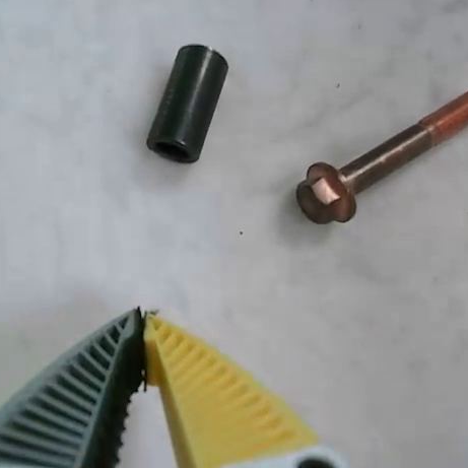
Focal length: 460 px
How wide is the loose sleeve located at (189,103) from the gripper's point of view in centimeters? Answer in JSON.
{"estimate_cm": 1.7}
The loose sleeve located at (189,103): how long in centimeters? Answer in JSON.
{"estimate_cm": 3.7}
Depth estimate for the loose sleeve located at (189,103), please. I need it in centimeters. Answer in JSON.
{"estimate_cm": 14.3}
